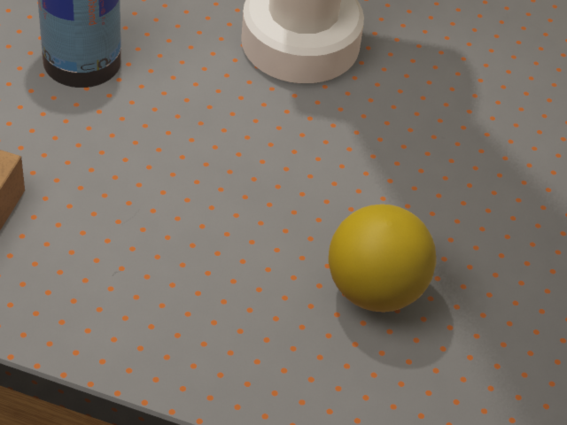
[request] Based on this photo, what's the distance between the surface at x=277, y=265 and the ball at x=382, y=258, in centimeters?
[reply] 9.1
[request] Along the viewing direction, how far away is the ball at x=382, y=258, in centimeters?
[reply] 81.4
[request] Guess how far the surface at x=277, y=265 is from the lens. [centimeters]
[reply] 87.9
[request] I'm wondering how far the surface at x=96, y=44 is from the surface at x=103, y=58. [centimeters]
[reply] 1.7
[request] Along the viewing direction, how far away is the surface at x=446, y=65, in centimeters?
[reply] 101.2
[request] Tell me how far into the scene the surface at x=318, y=177 sits, measured from the camera. [centimeters]
[reply] 93.1
